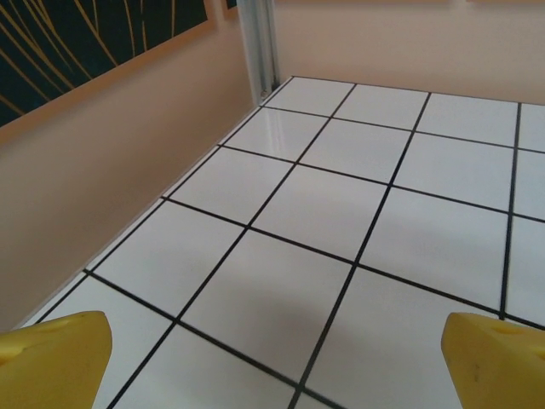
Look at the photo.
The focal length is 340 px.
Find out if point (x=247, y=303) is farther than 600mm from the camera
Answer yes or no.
no
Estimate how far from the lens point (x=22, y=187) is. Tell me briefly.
About 273mm from the camera.
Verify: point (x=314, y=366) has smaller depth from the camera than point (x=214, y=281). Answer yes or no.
yes
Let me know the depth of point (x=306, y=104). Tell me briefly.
456mm, roughly.
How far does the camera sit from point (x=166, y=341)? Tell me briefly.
About 234mm.
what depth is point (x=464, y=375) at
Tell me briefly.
84mm.
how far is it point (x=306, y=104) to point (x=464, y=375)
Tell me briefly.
approx 413mm
